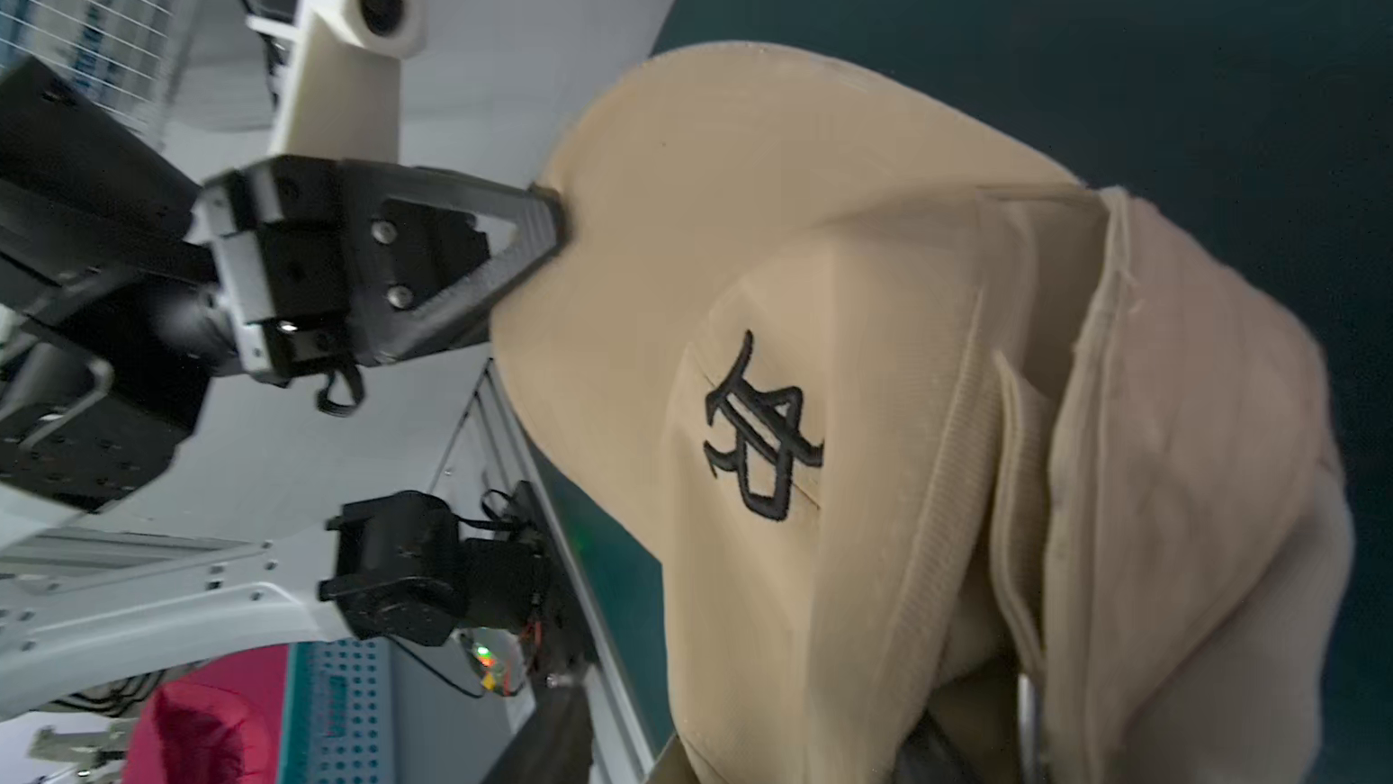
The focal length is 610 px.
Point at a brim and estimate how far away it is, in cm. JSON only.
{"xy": [739, 142], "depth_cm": 17.6}
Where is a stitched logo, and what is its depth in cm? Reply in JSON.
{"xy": [763, 417], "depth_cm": 15.7}
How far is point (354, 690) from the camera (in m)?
0.658
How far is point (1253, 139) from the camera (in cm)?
22.0
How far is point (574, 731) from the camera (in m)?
0.088
